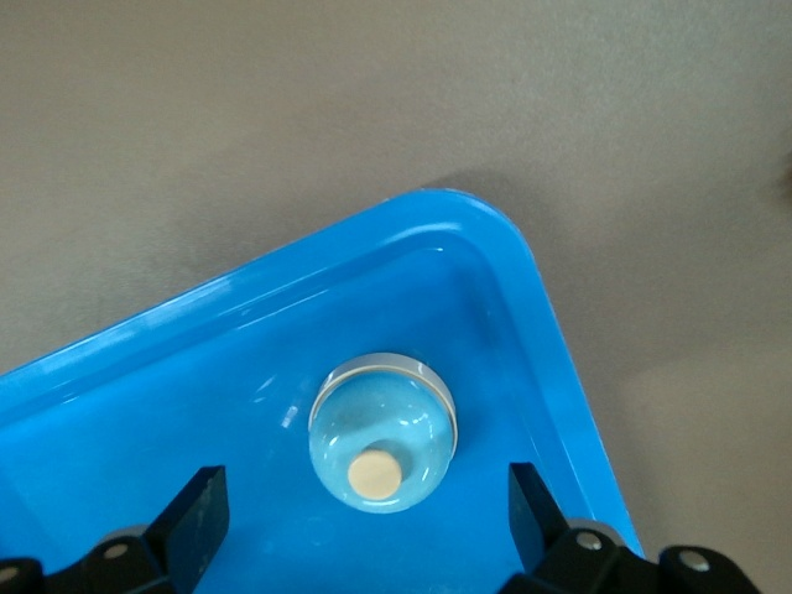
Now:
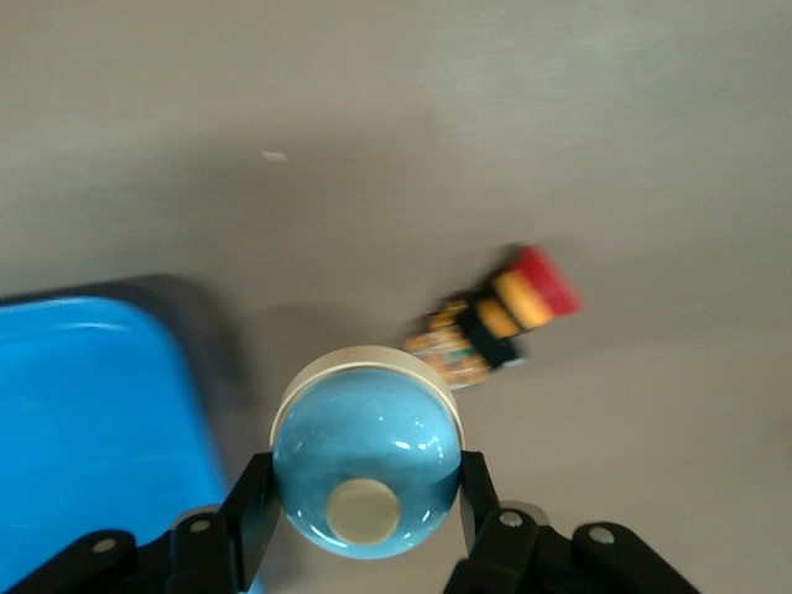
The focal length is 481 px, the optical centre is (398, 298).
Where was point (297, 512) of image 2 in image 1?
moved
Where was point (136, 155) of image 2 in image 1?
[416, 26]
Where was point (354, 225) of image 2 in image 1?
[702, 41]
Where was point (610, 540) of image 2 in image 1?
on the gripper
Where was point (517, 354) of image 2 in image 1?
out of view
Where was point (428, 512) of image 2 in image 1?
moved
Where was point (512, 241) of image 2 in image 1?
out of view
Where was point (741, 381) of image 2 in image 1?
out of view
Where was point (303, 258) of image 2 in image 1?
[637, 106]
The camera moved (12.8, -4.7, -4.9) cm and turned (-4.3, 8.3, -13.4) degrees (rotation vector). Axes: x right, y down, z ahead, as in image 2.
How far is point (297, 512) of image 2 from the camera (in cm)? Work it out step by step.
Same point in image 1: it moved, so can't triangulate
Estimated depth ~ 13.6 cm
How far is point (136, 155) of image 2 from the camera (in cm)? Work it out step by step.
Same point in image 1: (416, 26)
Lens distortion: small
Corrected for the turn = (416, 26) rotated by (4.3, -8.3, 13.4) degrees = (416, -18)
Parallax in x = 416 - 136 = 280 px
Pixels from centre = 416 - 398 = 18 px
Depth = (focal length * move right - pixels from centre * move ahead) / parallax = (481 * 12.8 - 18 * (-4.9)) / 280 = (6156.8 - (-88.2)) / 280 = 6245 / 280 = 22.3 cm
